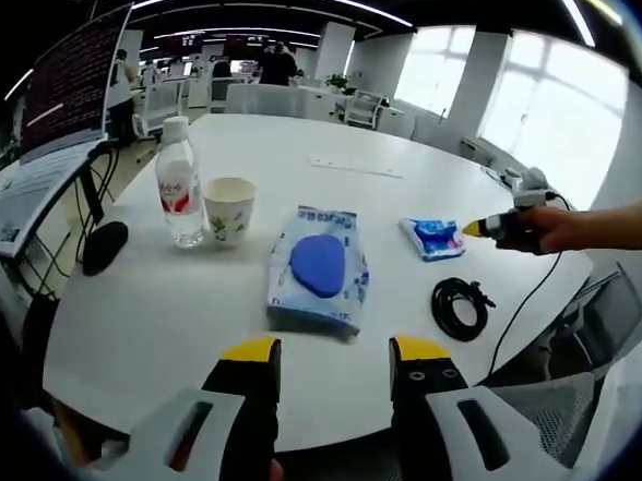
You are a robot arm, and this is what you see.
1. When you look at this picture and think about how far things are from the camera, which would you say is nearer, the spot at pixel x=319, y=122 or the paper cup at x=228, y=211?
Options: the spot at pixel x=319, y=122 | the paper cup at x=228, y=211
the paper cup at x=228, y=211
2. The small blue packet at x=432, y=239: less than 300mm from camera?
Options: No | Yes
No
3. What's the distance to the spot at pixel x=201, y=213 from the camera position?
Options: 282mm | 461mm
282mm
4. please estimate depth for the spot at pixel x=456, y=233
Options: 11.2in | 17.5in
17.5in
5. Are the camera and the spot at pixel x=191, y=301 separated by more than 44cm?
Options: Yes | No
No
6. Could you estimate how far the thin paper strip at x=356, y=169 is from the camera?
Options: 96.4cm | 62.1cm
62.1cm
